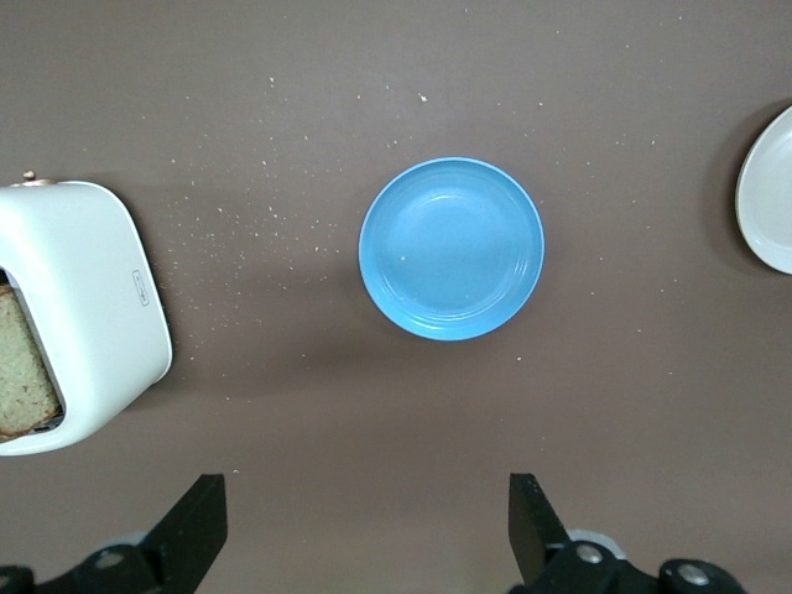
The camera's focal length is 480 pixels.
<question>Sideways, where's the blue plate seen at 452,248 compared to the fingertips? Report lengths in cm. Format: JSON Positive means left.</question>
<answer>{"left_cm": -6.7}</answer>
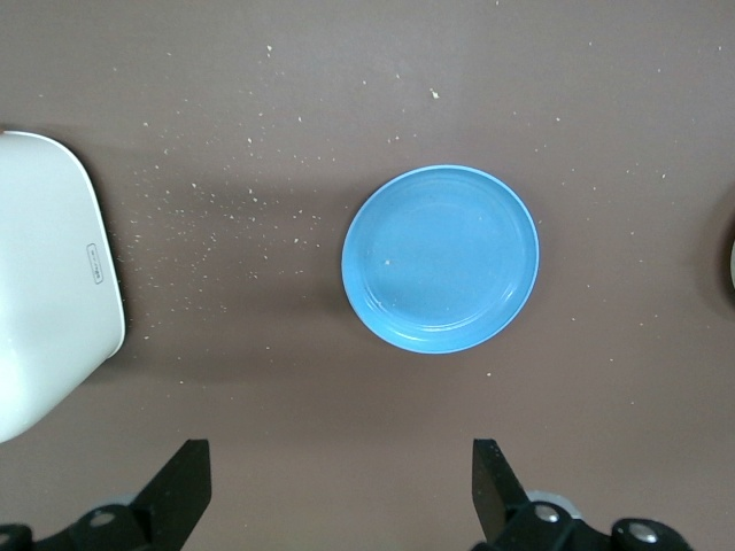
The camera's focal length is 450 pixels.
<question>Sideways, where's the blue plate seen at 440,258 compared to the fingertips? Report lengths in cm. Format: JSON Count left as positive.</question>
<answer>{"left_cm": -8.1}</answer>
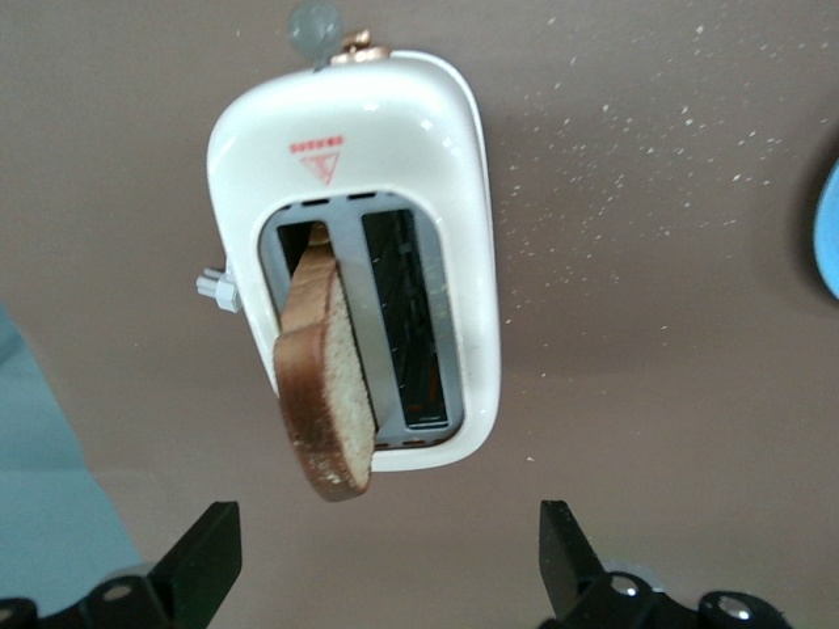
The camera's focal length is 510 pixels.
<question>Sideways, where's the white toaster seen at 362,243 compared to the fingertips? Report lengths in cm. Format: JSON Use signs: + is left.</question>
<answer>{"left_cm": 1.9}</answer>
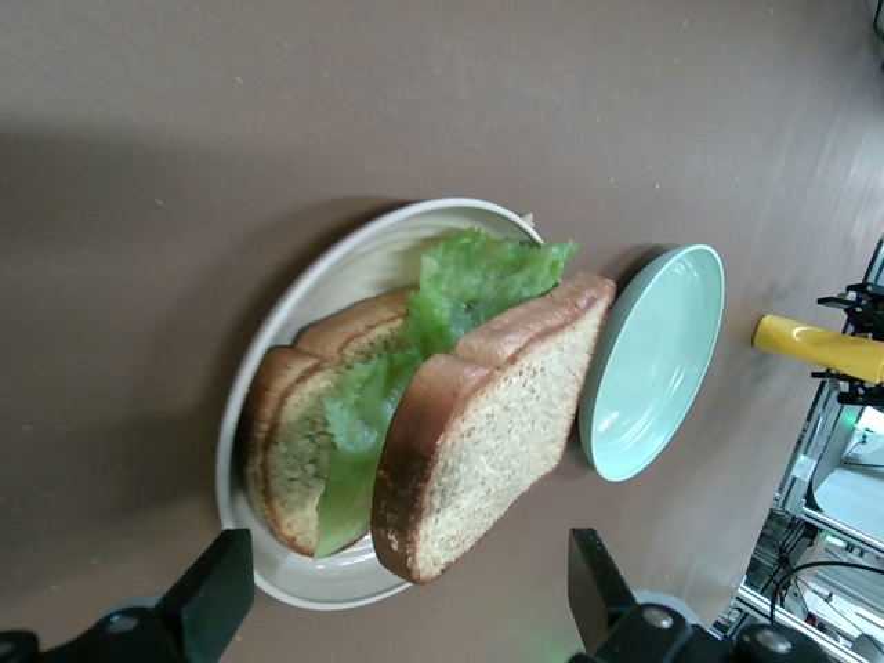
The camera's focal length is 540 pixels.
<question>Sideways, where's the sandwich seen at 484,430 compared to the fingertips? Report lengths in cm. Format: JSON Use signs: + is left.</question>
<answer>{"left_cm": -2.3}</answer>
